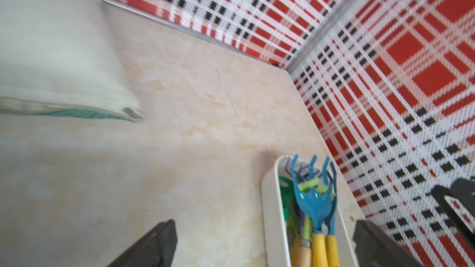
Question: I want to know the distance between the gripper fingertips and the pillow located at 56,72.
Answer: The fingertips are 0.220 meters from the pillow located at 56,72.

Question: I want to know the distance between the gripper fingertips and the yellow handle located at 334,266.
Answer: The fingertips are 0.280 meters from the yellow handle located at 334,266.

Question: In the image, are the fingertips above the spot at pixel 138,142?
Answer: No.

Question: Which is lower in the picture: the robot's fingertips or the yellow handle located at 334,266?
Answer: The yellow handle located at 334,266 is lower in the picture.

